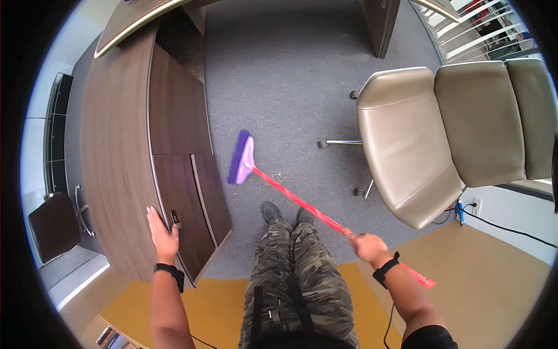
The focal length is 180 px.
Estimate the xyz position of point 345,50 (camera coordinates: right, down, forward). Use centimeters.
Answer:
(36.7, -86.4, 100.3)

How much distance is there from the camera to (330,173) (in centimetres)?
108.1

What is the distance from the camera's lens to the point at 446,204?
0.56m

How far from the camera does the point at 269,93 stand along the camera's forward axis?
1006 millimetres

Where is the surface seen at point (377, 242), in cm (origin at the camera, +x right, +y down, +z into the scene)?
(23.8, 19.5, 44.1)

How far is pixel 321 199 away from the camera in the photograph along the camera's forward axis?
1087mm

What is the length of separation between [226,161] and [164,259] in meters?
0.76

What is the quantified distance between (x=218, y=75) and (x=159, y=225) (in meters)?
0.98

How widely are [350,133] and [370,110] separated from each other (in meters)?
0.48

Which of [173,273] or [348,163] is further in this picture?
[348,163]

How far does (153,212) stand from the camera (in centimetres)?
40.4

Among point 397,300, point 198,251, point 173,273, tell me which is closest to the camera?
point 397,300

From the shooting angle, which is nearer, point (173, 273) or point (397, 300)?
point (397, 300)

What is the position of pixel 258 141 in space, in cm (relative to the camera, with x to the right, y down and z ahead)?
(-21.1, -18.6, 103.1)

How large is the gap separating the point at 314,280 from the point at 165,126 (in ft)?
2.42

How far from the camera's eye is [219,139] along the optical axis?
3.315ft

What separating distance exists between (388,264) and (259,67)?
1.18 metres

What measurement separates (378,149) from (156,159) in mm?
776

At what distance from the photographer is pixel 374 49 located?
3.344ft

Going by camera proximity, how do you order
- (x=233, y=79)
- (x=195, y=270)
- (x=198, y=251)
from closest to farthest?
(x=195, y=270) < (x=198, y=251) < (x=233, y=79)

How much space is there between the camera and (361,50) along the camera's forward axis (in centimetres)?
100.8

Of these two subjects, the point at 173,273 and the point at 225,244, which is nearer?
the point at 173,273

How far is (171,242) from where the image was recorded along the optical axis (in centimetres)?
37.7
